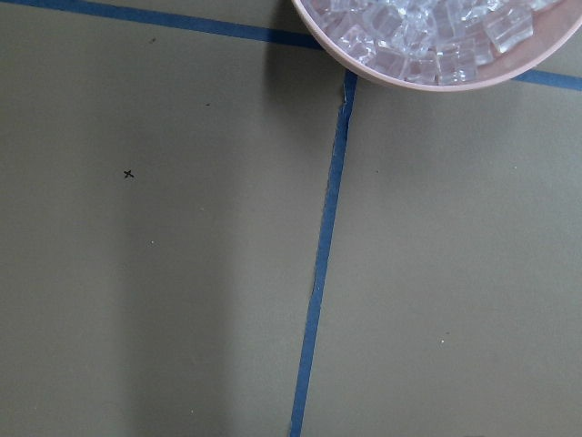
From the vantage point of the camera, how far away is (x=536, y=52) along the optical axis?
254 millimetres

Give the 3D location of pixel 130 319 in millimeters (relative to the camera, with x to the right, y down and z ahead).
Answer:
(-136, 86, 353)

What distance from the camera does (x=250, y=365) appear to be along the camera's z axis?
35.8 cm

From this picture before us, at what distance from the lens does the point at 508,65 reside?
0.264 metres

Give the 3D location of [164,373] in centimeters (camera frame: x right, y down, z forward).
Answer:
(-10.9, 13.3, 35.8)

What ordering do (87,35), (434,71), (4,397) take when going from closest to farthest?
(434,71)
(87,35)
(4,397)

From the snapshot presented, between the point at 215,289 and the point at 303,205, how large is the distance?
10.2 centimetres

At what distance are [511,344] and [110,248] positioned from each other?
0.348 meters

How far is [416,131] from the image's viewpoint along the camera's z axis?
1.117 ft

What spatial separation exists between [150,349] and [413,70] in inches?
11.81

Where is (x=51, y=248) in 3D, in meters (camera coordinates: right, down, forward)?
(-0.198, 0.025, 0.346)

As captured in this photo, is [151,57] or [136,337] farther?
[136,337]

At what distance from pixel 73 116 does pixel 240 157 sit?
0.137 m

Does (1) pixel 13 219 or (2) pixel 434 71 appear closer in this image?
(2) pixel 434 71

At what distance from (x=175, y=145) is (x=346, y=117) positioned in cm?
14.0

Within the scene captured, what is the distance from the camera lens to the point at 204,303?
35.2 cm

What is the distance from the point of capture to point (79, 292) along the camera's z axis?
350 mm

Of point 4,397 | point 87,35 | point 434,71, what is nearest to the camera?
point 434,71

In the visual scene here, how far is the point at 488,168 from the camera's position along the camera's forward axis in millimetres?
344

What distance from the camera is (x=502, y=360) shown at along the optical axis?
1.183ft

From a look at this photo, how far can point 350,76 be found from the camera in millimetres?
336

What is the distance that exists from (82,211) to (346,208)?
21.6 centimetres
